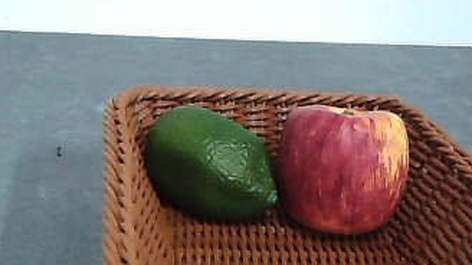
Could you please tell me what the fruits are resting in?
A brown woven basket
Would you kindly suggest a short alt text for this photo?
Green and red fruit side by side in a wicker basket
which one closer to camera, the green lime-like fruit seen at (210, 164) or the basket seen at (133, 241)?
basket
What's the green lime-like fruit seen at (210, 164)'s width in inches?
2.2
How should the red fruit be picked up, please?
Gently, around its sides, without squeezing hard
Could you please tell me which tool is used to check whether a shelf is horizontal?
A spirit level
